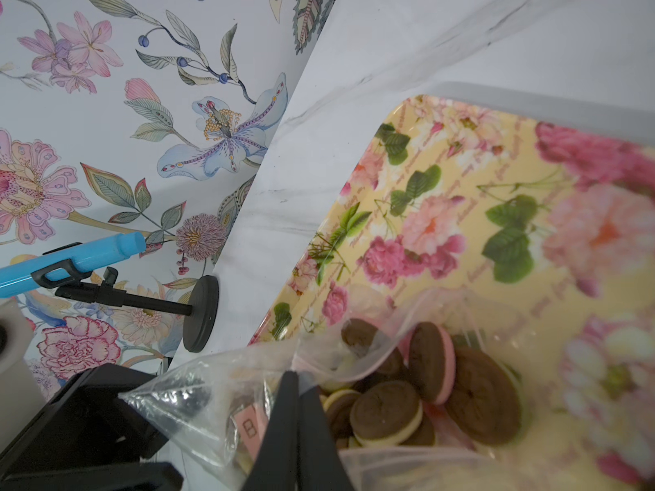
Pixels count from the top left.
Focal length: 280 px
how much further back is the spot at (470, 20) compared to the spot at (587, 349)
0.072 m
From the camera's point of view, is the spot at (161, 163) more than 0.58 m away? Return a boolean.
False
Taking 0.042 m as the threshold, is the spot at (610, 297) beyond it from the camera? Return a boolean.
True
